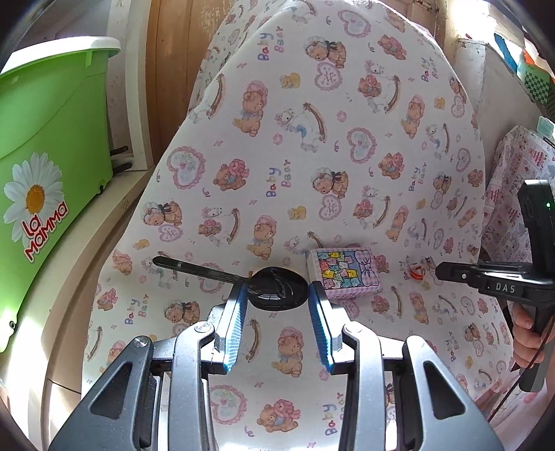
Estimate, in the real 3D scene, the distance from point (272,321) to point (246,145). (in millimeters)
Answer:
163 mm.
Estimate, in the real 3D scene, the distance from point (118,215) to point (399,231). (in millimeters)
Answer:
415 mm.
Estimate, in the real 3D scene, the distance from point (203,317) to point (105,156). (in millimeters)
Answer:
330 mm.
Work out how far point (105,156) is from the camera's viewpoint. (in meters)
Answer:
0.271 m.
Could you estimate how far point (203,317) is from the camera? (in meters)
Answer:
0.185 m.
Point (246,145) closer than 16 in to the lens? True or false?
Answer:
True.
